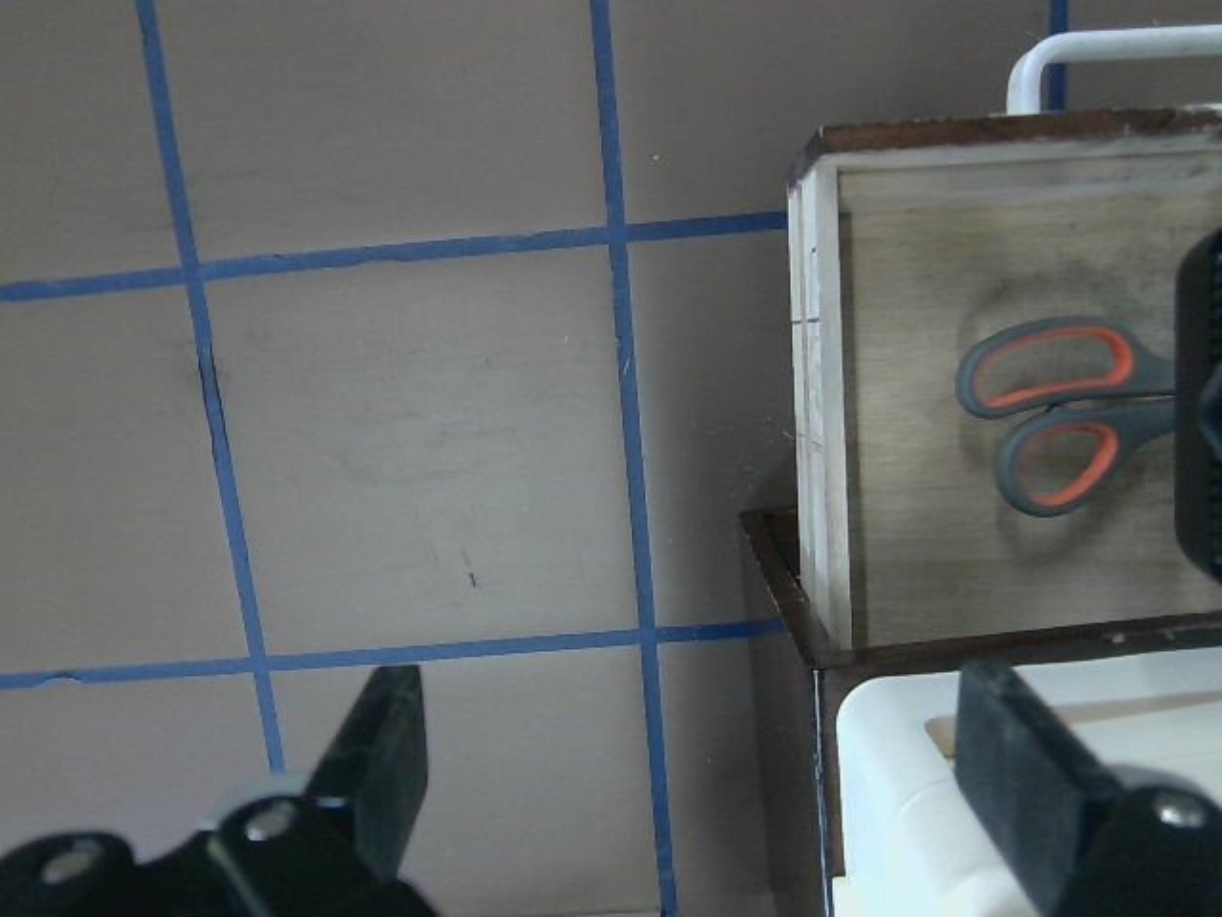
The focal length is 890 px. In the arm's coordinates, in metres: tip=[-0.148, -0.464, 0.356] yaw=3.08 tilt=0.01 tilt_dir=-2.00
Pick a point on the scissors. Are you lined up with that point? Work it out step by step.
Scissors: pixel (1138, 381)
Going straight down, the gripper lands at: (658, 402)
Offset right in the picture ≈ 0.202 m
Offset up in the picture ≈ 0.024 m
Picture right, in the arm's axes = (cos(yaw), sin(yaw)) = (cos(3.08), sin(3.08)) = (-0.998, 0.062)
Picture up, in the arm's axes = (-sin(yaw), cos(yaw)) = (-0.062, -0.998)
Move = offset right * picture right + offset up * picture up = 0.202 * (-0.998, 0.062) + 0.024 * (-0.062, -0.998) = (-0.203, -0.011) m
New position = tip + move = (-0.148, -0.464) + (-0.203, -0.011) = (-0.351, -0.475) m
Distance to move = sqrt((-0.203)^2 + (-0.011)^2) = 0.203 m
Lined up (within 0.02 m)? 0.203 >= 0.02, so no
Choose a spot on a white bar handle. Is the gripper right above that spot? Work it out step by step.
White bar handle: pixel (1177, 39)
Going straight down, the gripper lands at: (658, 402)
Offset right in the picture ≈ 0.196 m
Offset up in the picture ≈ 0.156 m
Picture right, in the arm's axes = (cos(yaw), sin(yaw)) = (cos(3.08), sin(3.08)) = (-0.998, 0.062)
Picture up, in the arm's axes = (-sin(yaw), cos(yaw)) = (-0.062, -0.998)
Move = offset right * picture right + offset up * picture up = 0.196 * (-0.998, 0.062) + 0.156 * (-0.062, -0.998) = (-0.205, -0.144) m
New position = tip + move = (-0.148, -0.464) + (-0.205, -0.144) = (-0.353, -0.608) m
Distance to move = sqrt((-0.205)^2 + (-0.144)^2) = 0.251 m
Lined up (within 0.02 m)? 0.251 >= 0.02, so no
